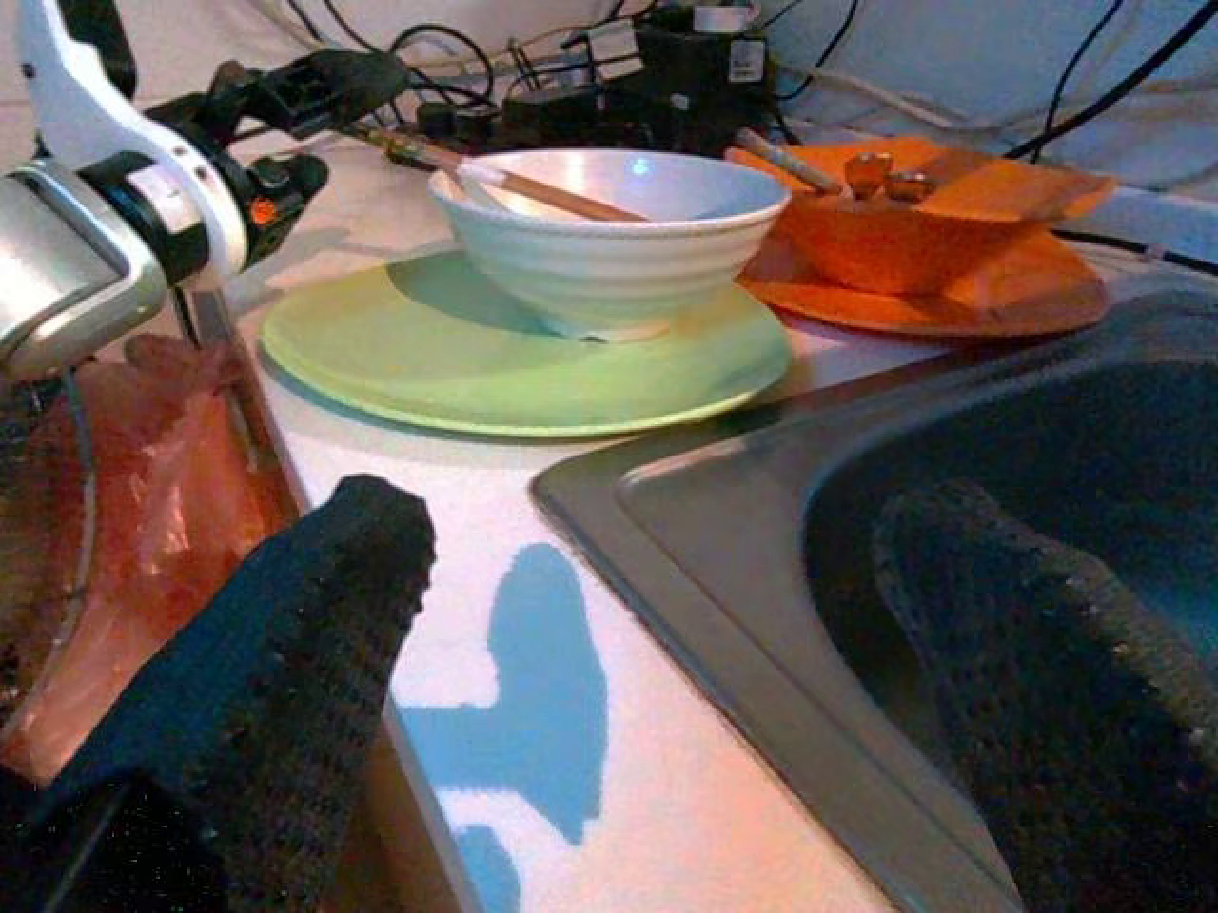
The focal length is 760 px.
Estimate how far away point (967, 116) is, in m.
0.58
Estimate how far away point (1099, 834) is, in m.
0.07
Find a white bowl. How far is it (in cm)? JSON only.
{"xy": [602, 280], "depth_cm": 29.9}
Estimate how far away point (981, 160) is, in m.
0.47
